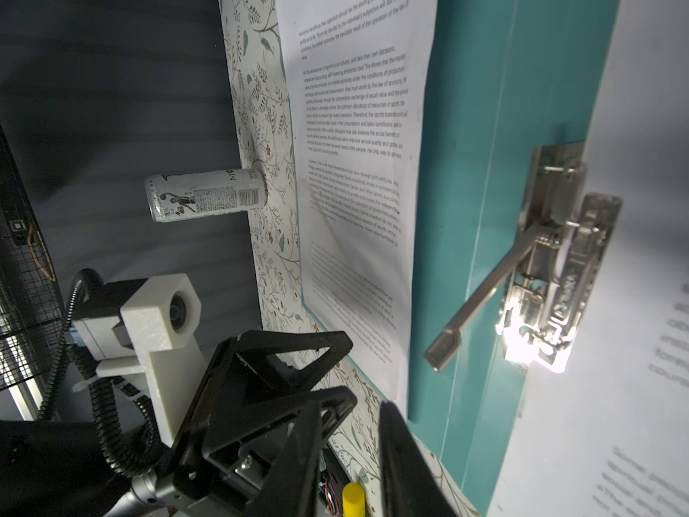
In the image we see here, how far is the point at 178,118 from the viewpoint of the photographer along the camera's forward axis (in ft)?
1.619

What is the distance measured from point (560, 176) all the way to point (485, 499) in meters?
0.178

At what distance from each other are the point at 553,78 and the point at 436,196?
7.0 centimetres

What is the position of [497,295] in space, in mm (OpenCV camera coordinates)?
(76, 17, 143)

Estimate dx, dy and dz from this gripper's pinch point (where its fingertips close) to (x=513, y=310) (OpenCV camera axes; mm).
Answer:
(77, -26, 36)

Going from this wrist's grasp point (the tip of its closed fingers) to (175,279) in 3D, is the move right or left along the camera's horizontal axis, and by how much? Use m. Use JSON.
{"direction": "left", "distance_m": 0.095}

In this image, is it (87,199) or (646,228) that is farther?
(87,199)

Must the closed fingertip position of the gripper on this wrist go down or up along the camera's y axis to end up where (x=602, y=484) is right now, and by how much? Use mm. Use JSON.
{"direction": "down", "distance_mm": 36}

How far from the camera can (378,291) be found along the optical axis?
234 millimetres

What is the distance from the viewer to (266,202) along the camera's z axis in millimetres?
439

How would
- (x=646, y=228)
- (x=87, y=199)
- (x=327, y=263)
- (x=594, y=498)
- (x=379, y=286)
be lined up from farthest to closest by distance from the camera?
1. (x=87, y=199)
2. (x=327, y=263)
3. (x=379, y=286)
4. (x=594, y=498)
5. (x=646, y=228)

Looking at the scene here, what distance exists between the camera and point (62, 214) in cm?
45.3

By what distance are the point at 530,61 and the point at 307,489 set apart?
0.151 meters

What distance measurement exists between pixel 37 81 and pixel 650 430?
670 mm

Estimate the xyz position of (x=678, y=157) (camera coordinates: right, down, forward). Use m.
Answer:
(0.097, -0.028, 0.081)

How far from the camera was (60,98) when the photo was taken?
16.40 inches

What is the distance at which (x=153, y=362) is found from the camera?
0.156 metres

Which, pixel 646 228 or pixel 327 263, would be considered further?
pixel 327 263

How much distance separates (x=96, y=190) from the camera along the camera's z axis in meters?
0.466

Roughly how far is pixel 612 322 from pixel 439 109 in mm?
115

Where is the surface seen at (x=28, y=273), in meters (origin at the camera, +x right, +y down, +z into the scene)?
(-0.472, 0.021, 0.444)

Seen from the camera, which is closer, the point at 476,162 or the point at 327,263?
the point at 476,162

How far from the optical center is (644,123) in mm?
86

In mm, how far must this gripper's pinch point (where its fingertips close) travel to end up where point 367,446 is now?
256

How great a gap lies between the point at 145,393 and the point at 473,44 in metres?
0.246

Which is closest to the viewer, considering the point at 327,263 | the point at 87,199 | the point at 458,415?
the point at 458,415

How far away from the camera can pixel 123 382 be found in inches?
6.86
